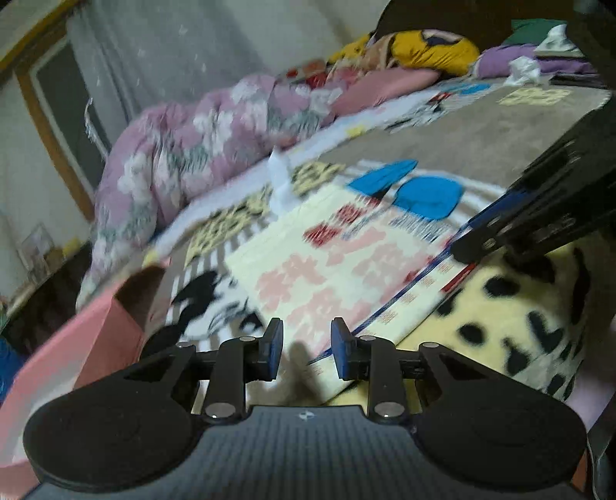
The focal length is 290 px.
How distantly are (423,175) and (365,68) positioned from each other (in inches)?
56.31

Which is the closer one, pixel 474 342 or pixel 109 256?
pixel 474 342

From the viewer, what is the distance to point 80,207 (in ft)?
5.116

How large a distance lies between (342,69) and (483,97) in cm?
134.0

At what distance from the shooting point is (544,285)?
129mm

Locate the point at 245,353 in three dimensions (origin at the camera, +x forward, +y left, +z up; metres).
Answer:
(0.100, 0.022, -0.035)

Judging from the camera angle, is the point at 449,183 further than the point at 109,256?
No

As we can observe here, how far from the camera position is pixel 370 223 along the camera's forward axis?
9.89 inches

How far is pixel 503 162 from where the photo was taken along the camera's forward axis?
0.771 feet

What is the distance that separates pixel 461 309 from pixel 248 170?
3.180 feet

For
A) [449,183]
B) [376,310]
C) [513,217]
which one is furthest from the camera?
[449,183]

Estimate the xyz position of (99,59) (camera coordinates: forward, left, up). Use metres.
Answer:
(1.200, 1.384, 1.324)

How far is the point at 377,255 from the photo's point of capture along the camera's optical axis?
21.9 centimetres

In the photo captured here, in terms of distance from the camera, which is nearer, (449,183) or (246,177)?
(449,183)

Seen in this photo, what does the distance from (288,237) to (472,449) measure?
25.5 centimetres

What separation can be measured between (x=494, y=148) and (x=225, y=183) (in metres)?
0.916

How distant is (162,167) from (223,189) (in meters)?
0.322

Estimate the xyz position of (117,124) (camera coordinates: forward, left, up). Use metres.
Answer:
(1.432, 1.224, 0.856)

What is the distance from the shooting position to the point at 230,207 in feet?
1.990

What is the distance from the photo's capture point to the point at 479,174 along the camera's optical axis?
0.798 ft

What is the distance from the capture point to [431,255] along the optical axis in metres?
0.194

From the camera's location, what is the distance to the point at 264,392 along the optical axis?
0.533ft

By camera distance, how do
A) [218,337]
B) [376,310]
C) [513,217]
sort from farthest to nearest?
[218,337], [376,310], [513,217]
